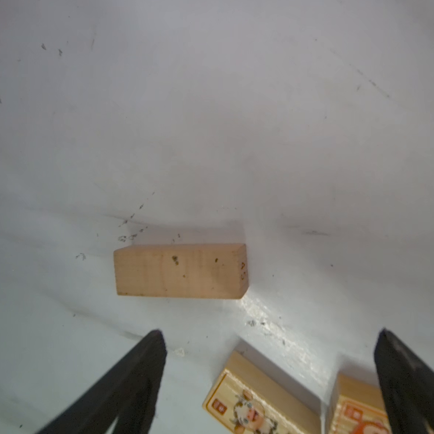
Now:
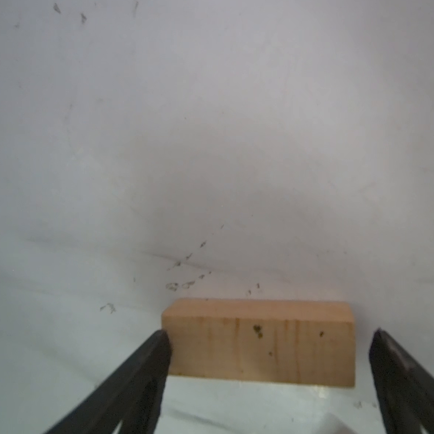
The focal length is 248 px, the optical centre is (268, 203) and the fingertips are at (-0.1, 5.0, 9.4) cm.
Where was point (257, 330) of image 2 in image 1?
[174, 259]
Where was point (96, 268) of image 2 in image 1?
[71, 227]
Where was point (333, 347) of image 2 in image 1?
[224, 269]
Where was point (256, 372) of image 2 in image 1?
[175, 290]
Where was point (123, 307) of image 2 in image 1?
[90, 255]
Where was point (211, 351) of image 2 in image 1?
[145, 276]
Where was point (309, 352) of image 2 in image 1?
[209, 274]
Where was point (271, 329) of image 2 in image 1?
[183, 258]
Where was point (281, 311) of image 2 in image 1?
[191, 247]
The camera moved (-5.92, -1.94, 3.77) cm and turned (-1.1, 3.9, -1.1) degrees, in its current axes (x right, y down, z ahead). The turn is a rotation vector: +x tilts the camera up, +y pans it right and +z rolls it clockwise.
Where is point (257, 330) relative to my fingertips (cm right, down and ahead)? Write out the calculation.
In image 1: (174, 259)
Lens distortion: small
Corrected for the turn = (174, 259) rotated by (1.1, -3.9, 1.1) degrees = (154, 254)
Disparity in x = 154 − 257 = -103 px
Pixels from centre = 154 − 268 = -114 px
Depth = (focal length × move right − pixels from centre × move ahead) / disparity = (248 × (-5.92) − (-114) × 3.77) / (-103) = (-1468.16 − (-429.78)) / (-103) = -1038.38 / (-103) = 10.1 cm
Right of the camera ≈ -0.5 cm
Down from the camera ≈ 4.8 cm
From the fingertips = (right, down, depth) − fingertips = (-0.5, 4.8, 10.1) − (-0.1, 5.0, 9.4) = (-0.4, -0.2, 0.7) cm
Between the fingers? maybe
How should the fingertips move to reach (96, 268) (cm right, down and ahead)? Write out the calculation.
In image 1: (71, 227)
Lens distortion: small
Corrected for the turn = (71, 227) rotated by (1.1, -3.9, 1.1) degrees = (42, 219)
Disparity in x = 42 − 96 = -54 px
Pixels from centre = 42 − 268 = -226 px
Depth = (focal length × move right − pixels from centre × move ahead) / disparity = (248 × (-5.92) − (-226) × 3.77) / (-54) = (-1468.16 − (-852.02)) / (-54) = -616.14 / (-54) = 11.4 cm
Right of the camera ≈ -8.0 cm
Down from the camera ≈ 2.8 cm
From the fingertips = (right, down, depth) − fingertips = (-8.0, 2.8, 11.4) − (-0.1, 5.0, 9.4) = (-7.9, -2.2, 2.0) cm
Between the fingers? no
